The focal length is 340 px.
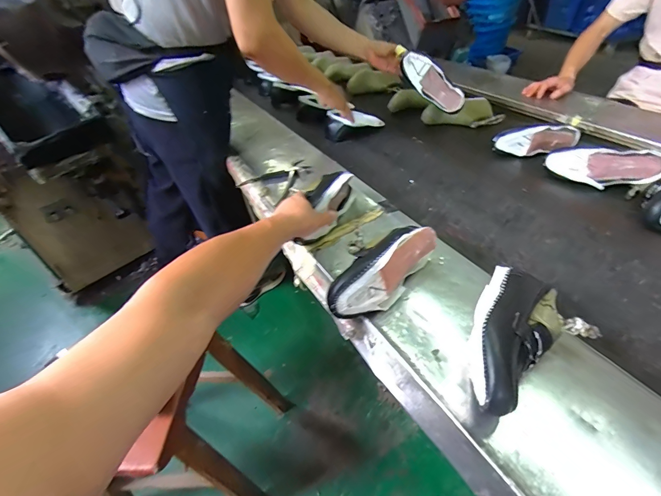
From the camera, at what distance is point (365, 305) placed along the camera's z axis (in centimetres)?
51.7

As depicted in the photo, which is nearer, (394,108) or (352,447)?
(352,447)

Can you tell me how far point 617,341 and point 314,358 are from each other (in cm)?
93.7

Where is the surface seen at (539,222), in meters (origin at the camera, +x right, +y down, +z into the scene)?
(0.447, -0.055, 0.719)

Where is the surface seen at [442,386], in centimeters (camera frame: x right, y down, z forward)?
(14.7, 18.2, 44.3)

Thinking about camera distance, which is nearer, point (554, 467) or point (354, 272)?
point (554, 467)

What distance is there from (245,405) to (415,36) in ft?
6.498

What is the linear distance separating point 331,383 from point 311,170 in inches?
29.44

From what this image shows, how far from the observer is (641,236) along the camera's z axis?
67.0 centimetres

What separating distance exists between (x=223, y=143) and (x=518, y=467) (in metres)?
0.948

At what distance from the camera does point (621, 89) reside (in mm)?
1252

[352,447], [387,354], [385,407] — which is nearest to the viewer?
[387,354]

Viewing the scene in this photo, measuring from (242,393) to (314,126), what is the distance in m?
0.930

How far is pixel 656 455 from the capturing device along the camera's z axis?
36.4cm

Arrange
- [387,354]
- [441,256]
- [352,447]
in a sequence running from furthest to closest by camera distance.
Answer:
1. [352,447]
2. [441,256]
3. [387,354]

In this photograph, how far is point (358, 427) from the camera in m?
1.036

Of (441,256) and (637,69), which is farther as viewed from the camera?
(637,69)

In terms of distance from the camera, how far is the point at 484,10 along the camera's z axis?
2288 millimetres

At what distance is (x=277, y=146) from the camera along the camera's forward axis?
104.4 centimetres

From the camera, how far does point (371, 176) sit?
90.1cm

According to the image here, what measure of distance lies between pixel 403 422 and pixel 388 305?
708 millimetres

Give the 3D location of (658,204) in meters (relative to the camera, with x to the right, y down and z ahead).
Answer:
(0.624, -0.082, 0.640)

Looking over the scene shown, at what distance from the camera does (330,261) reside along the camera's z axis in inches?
25.81
